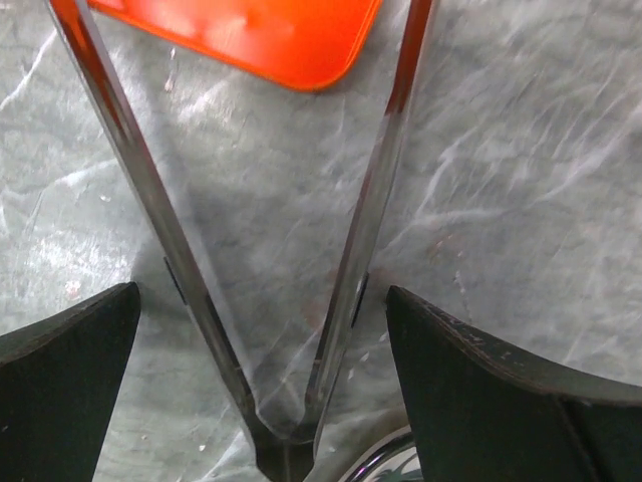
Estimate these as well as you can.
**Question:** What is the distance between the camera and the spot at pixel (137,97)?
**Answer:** It's roughly 12.9 cm from the lens.

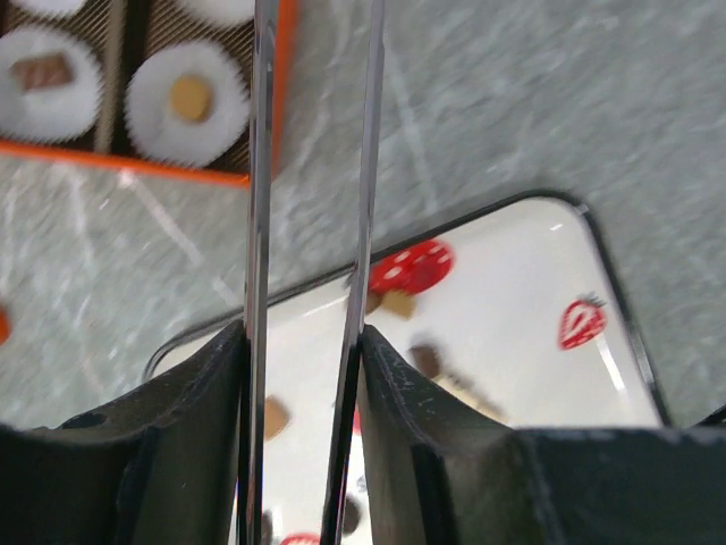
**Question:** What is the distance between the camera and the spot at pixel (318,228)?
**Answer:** It's roughly 36.4 cm from the lens.

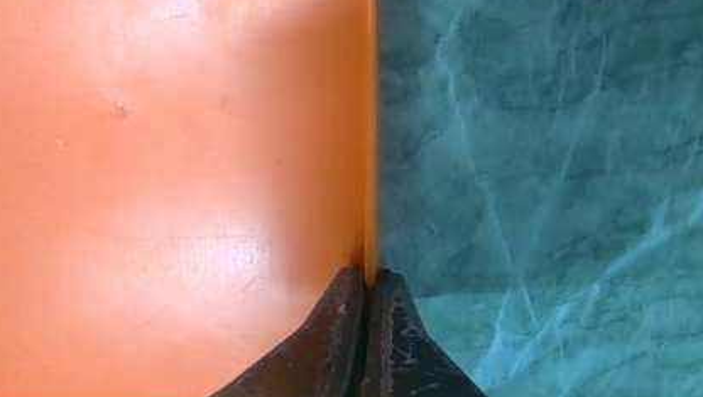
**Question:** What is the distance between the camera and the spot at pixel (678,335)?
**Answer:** It's roughly 15.2 cm from the lens.

